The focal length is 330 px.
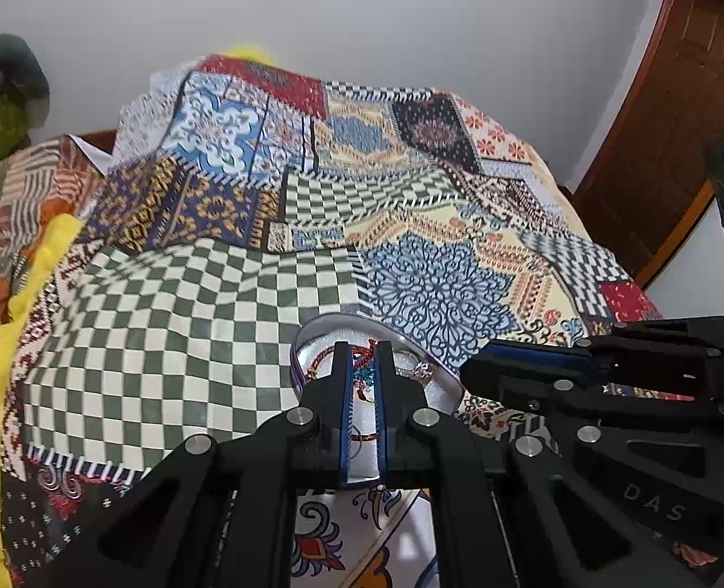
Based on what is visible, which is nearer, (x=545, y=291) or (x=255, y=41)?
(x=545, y=291)

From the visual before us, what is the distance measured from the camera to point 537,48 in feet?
3.53

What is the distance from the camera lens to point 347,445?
0.245 feet

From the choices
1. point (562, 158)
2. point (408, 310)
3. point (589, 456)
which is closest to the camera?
point (589, 456)

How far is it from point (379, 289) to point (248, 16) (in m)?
1.19

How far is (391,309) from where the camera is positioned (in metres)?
0.24

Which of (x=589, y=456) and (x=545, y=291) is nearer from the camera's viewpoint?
(x=589, y=456)

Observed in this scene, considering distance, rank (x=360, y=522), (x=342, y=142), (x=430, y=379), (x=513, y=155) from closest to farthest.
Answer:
(x=360, y=522) → (x=430, y=379) → (x=342, y=142) → (x=513, y=155)

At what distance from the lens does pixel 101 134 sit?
19.83 inches

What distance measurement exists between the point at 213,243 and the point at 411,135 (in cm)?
46.6

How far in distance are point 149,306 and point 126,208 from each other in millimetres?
172

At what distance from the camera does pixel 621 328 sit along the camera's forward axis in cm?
12.1

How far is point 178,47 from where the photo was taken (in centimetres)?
80.4

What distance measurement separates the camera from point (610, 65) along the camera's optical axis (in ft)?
3.76

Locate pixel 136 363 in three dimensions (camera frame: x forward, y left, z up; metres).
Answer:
(0.163, 0.135, -0.044)

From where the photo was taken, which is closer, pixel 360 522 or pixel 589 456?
pixel 589 456

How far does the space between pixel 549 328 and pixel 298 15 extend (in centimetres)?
124.9

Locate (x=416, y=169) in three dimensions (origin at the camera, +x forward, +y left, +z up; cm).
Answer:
(42.7, -7.5, 16.9)

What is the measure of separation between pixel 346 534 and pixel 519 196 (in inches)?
21.91

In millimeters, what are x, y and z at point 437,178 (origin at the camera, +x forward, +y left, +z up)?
(374, -91, 138)

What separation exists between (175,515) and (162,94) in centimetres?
48.7

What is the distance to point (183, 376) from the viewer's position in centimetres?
16.5

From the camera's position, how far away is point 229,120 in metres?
0.36
